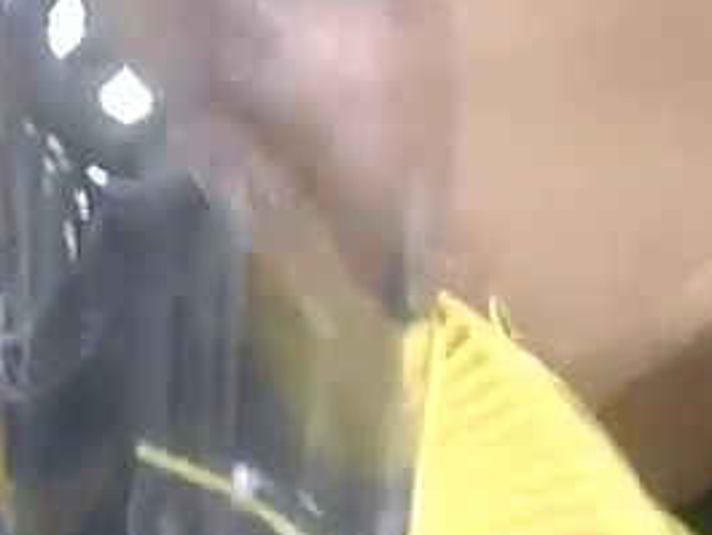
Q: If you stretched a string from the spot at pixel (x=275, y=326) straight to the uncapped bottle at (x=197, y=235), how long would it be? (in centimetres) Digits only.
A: 1.1
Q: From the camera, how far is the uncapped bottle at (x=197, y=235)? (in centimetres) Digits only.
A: 9.9
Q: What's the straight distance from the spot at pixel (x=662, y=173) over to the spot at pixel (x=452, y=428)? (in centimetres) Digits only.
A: 12.1
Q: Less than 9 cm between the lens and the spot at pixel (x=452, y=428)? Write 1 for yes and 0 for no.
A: 0
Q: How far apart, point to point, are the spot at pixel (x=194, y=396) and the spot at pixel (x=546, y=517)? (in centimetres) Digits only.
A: 2.9
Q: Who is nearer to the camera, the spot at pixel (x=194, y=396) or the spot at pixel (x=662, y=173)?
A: spot at pixel (x=194, y=396)
